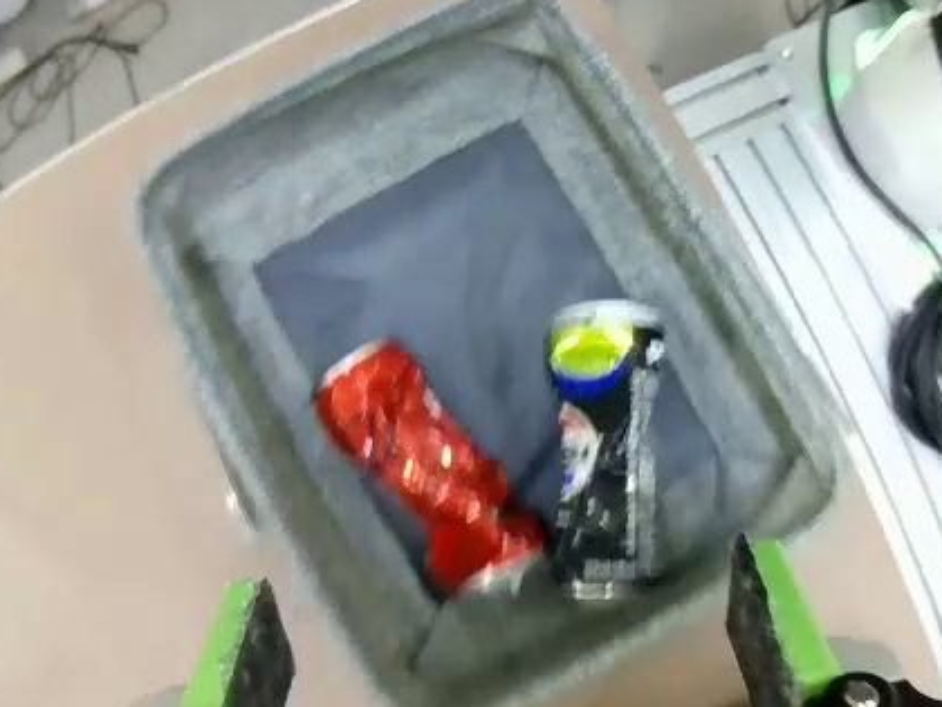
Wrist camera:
Query: Imagine showing someone this image flipped left-to-right; which object would they see farther right, the red can near (384, 418) or the dark can near (608, 342)?
Result: The red can.
Query: Shove the red can near (384, 418) away from the dark can near (608, 342): does it go left or right in this picture?
Result: Left.
